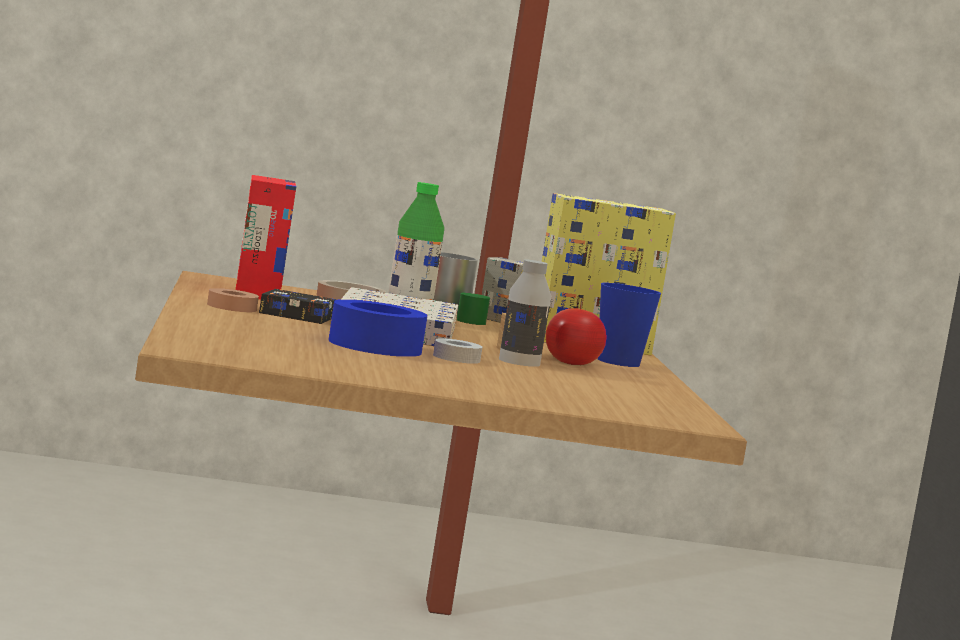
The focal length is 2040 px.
Query: Which of the surface at (352, 274) and the box at (265, 235) is at the greater distance from the camera?
A. the box at (265, 235) B. the surface at (352, 274)
Result: B. the surface at (352, 274)
Query: How far off is the cylinder at (473, 308) from whoever took this picture?
A. 15 ft B. 9 ft C. 25 ft
Result: B. 9 ft
Query: how far between the bottle at (526, 316) and the cylinder at (473, 308)
Roughly is fine.
Result: 1 ft
Query: How far is the surface at (352, 274) located from the cup at (626, 322)?
A. 3 ft B. 5 ft C. 9 ft
Result: C. 9 ft
